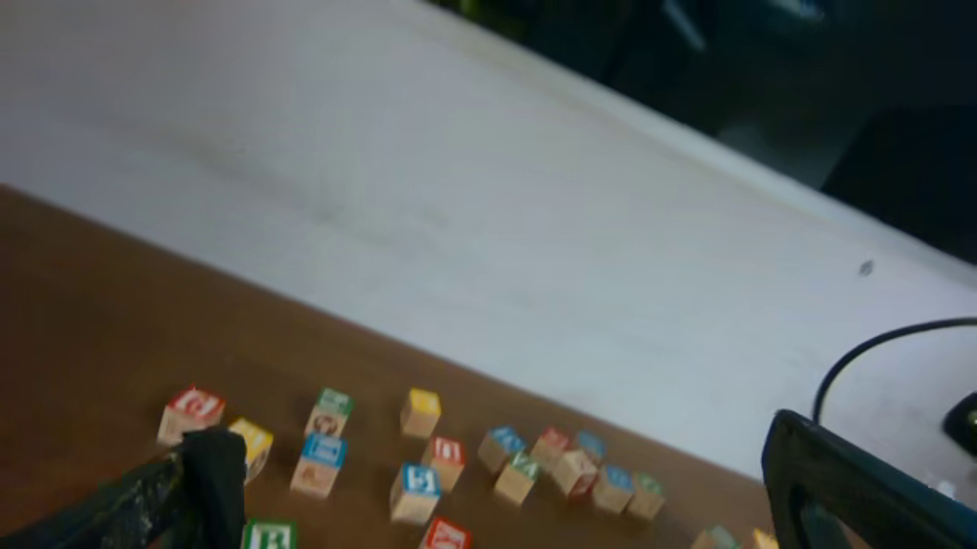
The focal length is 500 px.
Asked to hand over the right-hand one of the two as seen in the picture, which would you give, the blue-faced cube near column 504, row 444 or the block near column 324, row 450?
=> the blue-faced cube
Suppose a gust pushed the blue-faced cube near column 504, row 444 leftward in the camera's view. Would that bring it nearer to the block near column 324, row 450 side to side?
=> yes
